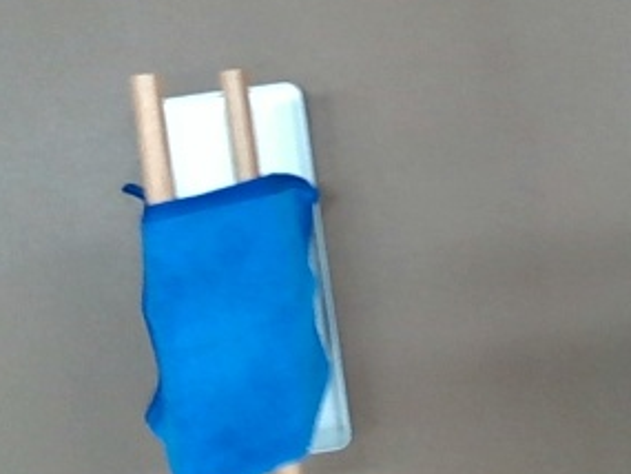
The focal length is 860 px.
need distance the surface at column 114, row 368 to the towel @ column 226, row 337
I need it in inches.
6.6 in
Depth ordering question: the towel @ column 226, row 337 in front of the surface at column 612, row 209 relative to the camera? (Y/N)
Y
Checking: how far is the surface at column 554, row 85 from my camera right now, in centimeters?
55.6 cm
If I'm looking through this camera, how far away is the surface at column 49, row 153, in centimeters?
57.5 cm
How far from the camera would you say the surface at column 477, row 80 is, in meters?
0.559 m
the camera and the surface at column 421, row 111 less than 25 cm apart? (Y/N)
N
